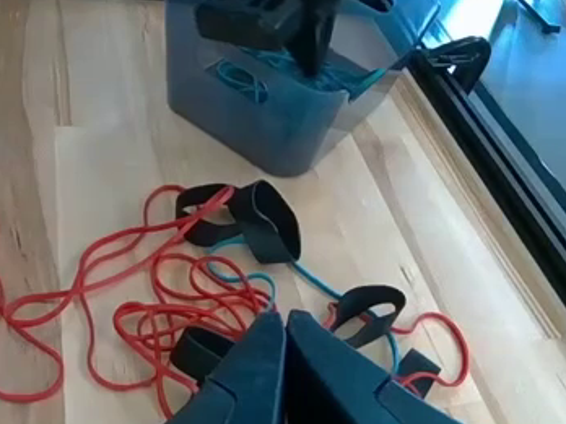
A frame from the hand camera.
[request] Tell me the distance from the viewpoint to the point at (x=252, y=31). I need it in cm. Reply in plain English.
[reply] Along the camera's viewing axis, the point at (x=252, y=31) is 29.3 cm out.
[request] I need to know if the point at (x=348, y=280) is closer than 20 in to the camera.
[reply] Yep.
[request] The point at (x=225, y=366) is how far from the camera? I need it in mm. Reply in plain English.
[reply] The z-distance from the camera to the point at (x=225, y=366) is 76 mm.
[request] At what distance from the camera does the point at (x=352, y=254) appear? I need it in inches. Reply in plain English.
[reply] Along the camera's viewing axis, the point at (x=352, y=254) is 13.6 in out.
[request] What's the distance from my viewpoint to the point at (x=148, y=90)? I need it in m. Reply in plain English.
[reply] Looking through the camera, the point at (x=148, y=90) is about 0.399 m away.
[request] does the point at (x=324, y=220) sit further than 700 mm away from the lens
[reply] Nope.
